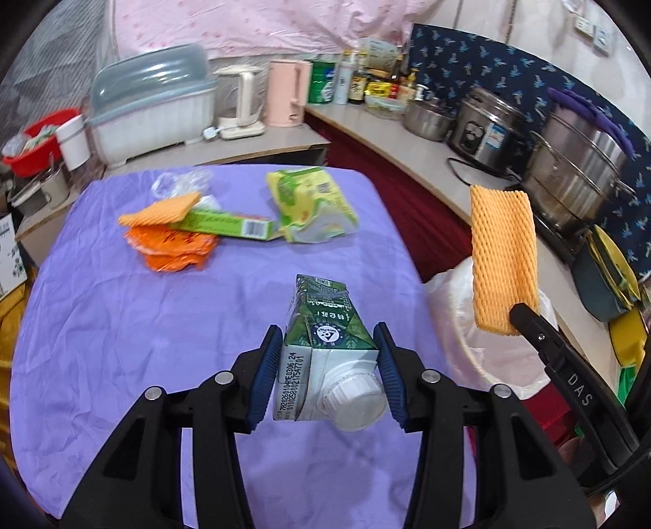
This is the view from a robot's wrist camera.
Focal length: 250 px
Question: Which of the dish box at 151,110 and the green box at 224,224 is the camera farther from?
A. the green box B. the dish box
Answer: B

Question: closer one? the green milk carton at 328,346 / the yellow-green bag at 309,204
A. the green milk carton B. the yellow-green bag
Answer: A

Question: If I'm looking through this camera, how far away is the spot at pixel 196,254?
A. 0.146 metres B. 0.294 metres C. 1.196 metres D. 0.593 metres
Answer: B

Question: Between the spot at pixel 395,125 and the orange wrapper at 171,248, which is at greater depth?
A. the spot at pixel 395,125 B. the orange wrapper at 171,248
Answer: A

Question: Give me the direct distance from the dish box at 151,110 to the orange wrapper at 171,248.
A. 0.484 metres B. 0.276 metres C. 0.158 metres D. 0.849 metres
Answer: A

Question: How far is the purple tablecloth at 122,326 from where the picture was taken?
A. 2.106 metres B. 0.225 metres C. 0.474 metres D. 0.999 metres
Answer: B

